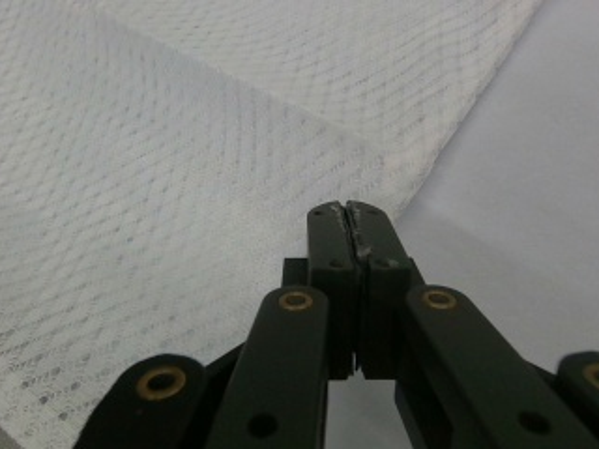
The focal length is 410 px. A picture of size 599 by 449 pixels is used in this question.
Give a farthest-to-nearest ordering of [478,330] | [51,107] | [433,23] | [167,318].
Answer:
[51,107] > [433,23] > [167,318] > [478,330]

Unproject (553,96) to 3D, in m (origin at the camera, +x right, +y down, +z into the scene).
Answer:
(0.083, -0.042, 0.128)

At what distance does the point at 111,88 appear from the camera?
170 mm

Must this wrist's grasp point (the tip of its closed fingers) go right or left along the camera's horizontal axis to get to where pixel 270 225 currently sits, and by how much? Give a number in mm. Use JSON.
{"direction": "left", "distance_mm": 23}

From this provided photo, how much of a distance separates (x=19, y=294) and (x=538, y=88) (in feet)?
0.564

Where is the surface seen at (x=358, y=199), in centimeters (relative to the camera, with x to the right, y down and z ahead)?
(1.7, -0.7, 11.7)

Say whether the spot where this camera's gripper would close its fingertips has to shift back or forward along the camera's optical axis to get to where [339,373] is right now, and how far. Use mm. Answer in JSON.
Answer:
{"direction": "back", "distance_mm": 35}

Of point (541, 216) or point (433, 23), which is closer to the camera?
point (541, 216)

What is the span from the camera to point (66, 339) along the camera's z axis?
0.348 ft

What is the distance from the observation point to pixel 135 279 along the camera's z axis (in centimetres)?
12.0

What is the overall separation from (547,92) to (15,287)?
17.5 centimetres

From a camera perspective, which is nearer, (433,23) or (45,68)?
(433,23)

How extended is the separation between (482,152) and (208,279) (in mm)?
92

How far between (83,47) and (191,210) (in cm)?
10.2

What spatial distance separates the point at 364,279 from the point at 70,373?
0.076 meters

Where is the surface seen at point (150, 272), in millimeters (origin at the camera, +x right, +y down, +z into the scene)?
(-47, 15, 131)

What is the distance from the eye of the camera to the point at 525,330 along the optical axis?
0.343 feet

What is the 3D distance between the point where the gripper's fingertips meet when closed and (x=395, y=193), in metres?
0.025

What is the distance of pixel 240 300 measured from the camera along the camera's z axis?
106 mm

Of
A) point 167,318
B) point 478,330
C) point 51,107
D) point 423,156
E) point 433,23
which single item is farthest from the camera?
point 51,107

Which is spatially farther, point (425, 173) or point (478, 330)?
point (425, 173)

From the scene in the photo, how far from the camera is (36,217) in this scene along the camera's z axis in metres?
0.143

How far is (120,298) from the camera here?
0.115 m

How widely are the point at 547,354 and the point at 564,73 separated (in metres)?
0.092

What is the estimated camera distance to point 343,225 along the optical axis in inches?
3.55

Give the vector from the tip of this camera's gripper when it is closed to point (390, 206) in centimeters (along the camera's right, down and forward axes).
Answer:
(1.3, -1.2, 1.1)

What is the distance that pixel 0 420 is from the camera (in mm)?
96
